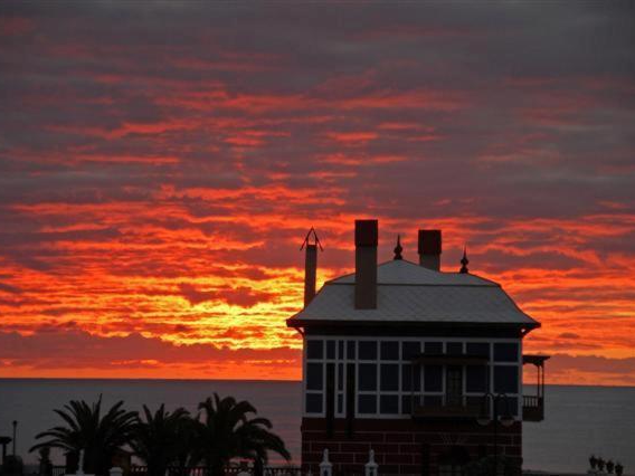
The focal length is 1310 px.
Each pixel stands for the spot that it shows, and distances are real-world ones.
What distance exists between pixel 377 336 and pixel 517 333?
653 centimetres

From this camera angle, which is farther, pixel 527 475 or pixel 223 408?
pixel 527 475

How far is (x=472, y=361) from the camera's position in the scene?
5980 cm

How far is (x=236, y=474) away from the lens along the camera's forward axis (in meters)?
58.5

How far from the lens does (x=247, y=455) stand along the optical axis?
188ft

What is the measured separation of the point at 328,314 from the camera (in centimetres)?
6072

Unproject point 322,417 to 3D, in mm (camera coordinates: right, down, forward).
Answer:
(233, 8306, 60409)

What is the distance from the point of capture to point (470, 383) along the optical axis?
60.5m

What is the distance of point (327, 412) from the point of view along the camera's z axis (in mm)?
60286

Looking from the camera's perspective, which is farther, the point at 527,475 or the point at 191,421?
the point at 527,475

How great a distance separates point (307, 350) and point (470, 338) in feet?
24.8

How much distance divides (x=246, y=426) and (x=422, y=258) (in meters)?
17.2

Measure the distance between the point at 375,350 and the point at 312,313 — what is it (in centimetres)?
337

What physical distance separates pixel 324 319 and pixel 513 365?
9.07 m

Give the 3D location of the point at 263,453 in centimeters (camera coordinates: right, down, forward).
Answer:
(-239, 948, 5748)

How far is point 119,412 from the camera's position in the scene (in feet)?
186

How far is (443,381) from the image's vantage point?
60322 millimetres

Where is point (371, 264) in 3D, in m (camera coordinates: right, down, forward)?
(2.58, 1.25, 62.14)

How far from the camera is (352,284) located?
62888 millimetres

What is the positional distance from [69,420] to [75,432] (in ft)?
3.71
